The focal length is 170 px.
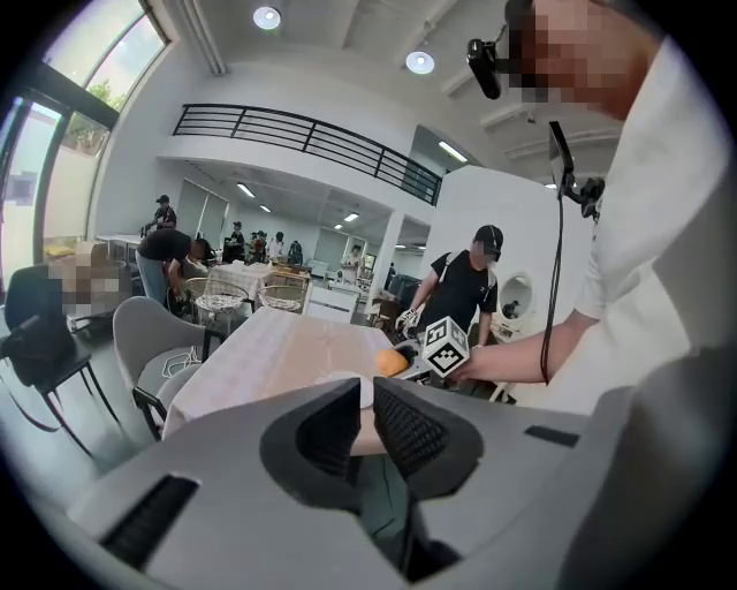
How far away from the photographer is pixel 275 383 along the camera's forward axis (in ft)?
1.328

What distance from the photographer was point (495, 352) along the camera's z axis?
1.007 ft

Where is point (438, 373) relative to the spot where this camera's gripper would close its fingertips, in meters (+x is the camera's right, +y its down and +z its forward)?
(0.127, 0.102, 0.198)

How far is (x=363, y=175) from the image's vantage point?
2978 millimetres

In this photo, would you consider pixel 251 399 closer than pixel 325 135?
Yes

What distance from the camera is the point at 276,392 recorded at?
376 mm

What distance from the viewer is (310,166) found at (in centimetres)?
264.5

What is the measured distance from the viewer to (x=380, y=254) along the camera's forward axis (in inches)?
141.32

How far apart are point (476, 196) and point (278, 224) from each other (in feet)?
19.626

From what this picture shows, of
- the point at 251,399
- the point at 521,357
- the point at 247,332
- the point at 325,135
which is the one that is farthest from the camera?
the point at 325,135

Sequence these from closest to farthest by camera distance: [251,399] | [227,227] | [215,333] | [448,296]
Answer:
1. [251,399]
2. [215,333]
3. [448,296]
4. [227,227]

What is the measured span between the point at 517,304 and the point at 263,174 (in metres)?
5.191

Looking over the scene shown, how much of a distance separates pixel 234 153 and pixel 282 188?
149.9 centimetres

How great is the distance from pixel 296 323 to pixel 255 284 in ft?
4.276

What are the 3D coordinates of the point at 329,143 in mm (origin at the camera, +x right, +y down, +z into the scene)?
(-734, -2849, 2636)

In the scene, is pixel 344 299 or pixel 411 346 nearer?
pixel 411 346

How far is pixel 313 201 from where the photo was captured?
4237 mm

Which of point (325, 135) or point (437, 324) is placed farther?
point (325, 135)

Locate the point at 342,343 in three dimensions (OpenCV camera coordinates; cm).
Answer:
(-11.5, 21.8, 74.0)

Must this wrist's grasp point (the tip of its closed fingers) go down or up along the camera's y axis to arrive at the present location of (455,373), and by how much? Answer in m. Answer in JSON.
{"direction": "down", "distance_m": 0.114}

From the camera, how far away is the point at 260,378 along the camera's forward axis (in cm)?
39.8

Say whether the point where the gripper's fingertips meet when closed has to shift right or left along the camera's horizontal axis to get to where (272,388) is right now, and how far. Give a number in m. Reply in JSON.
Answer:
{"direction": "left", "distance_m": 0.256}

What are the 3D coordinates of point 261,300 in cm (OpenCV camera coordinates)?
(-104.6, 5.8, 154.9)

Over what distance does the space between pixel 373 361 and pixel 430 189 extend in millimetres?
4238

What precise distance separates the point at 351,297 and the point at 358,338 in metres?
0.469

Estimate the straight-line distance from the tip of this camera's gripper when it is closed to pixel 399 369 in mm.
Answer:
276

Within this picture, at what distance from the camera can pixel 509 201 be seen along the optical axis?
203.0 centimetres
